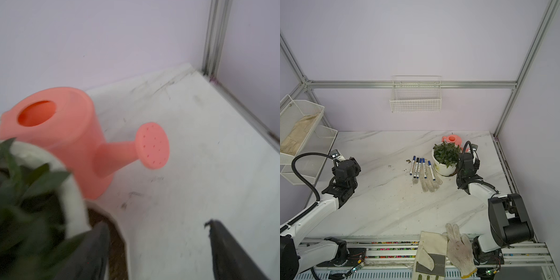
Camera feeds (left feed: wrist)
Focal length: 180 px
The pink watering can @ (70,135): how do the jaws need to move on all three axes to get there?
The gripper-frame move from the fingertips to the pink watering can @ (70,135) is 8.1 cm to the left, 0.6 cm up and 9.0 cm forward.
